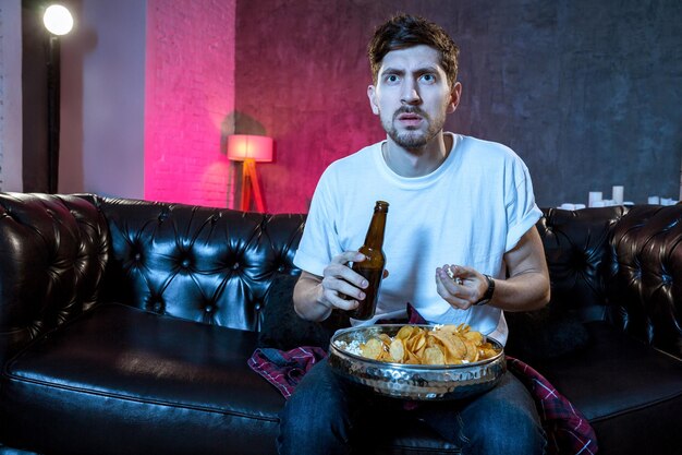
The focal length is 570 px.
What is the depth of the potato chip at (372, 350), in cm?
101.2
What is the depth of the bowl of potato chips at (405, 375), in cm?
98.0
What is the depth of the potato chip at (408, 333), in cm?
106.0
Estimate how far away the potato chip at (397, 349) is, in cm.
98.4
